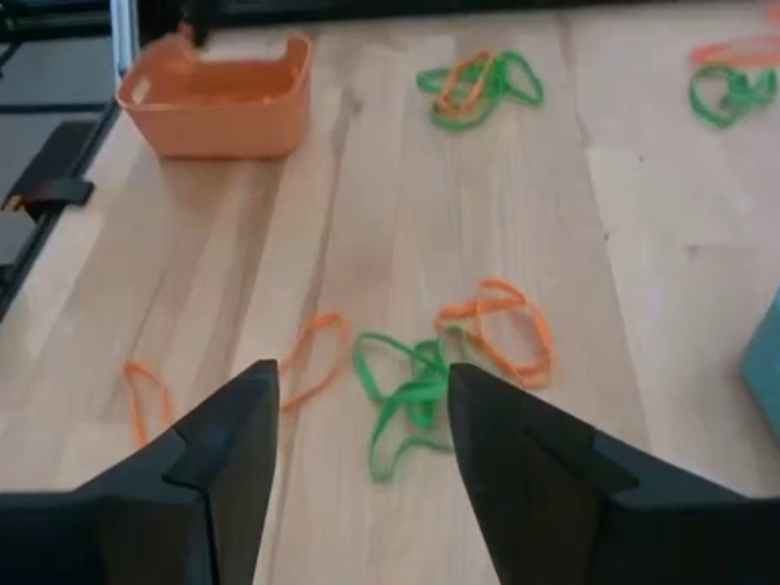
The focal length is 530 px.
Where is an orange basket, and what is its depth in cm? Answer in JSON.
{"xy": [210, 108], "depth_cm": 39.9}
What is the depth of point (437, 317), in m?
0.33
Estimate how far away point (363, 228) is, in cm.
38.5
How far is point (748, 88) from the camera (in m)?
0.41
